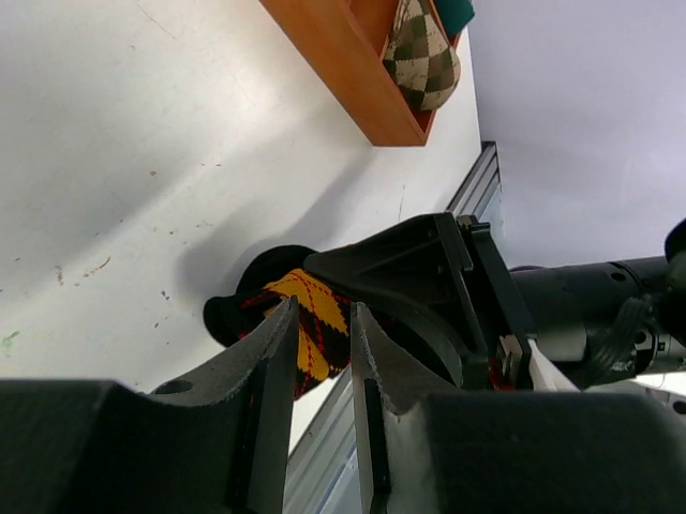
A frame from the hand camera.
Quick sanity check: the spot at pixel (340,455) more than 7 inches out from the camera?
Yes.
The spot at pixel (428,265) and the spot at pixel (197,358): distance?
5.6 inches.
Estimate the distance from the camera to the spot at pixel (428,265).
8.3 inches.
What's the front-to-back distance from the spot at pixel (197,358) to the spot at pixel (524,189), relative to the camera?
15.9 inches.
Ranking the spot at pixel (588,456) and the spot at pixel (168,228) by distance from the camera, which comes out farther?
The spot at pixel (168,228).
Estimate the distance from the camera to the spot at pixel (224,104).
9.2 inches.
